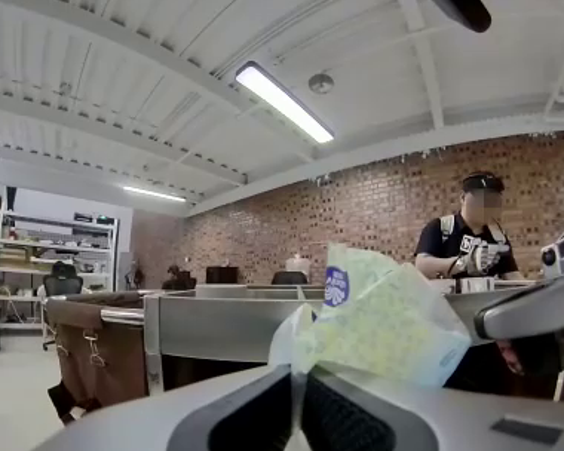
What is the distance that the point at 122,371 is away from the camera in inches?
10.36

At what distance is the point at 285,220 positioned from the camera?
3.154 metres

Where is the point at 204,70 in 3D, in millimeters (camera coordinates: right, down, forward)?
(-685, -1403, 1768)

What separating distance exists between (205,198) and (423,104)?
387.2 centimetres

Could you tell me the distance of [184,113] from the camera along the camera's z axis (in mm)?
2315

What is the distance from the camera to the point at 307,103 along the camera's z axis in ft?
7.307

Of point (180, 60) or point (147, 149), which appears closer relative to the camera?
point (180, 60)

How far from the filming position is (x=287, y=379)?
0.295 ft

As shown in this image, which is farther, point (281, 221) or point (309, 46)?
point (281, 221)

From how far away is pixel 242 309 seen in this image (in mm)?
260

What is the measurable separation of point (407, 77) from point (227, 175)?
9.265ft

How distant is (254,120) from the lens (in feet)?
7.653

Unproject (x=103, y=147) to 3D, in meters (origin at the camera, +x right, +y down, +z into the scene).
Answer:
(-2.538, -1.181, 2.663)

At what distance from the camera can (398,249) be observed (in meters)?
2.236

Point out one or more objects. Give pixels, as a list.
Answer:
- person (474, 247)
- packet (385, 319)

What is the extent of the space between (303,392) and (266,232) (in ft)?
10.552

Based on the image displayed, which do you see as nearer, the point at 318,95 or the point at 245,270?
the point at 318,95

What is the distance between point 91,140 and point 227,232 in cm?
249.8
